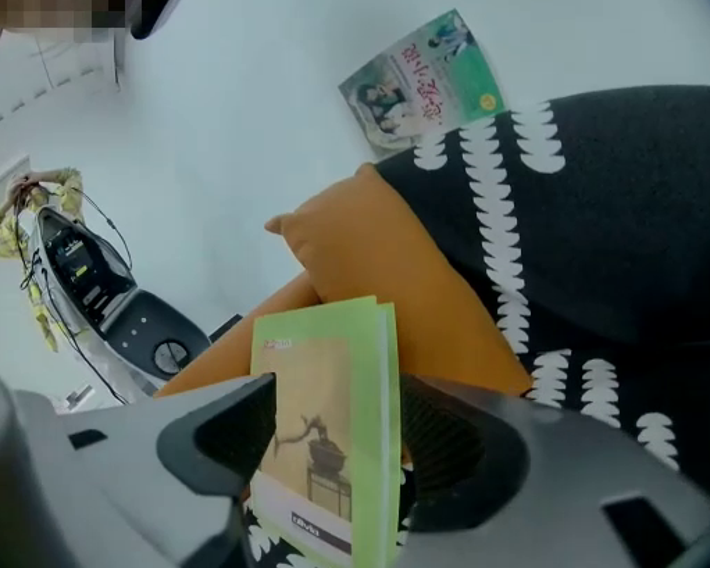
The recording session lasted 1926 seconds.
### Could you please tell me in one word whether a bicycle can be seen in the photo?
No

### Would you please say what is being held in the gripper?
A green book with a picture of a potted plant on its cover is in the gripper.

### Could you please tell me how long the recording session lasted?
1926 seconds

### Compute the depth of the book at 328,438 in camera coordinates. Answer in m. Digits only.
0.133

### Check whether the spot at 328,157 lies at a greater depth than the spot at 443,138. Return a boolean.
true

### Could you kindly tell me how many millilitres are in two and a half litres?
2500 millilitres

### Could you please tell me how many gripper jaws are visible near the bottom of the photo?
There are two gripper jaws.

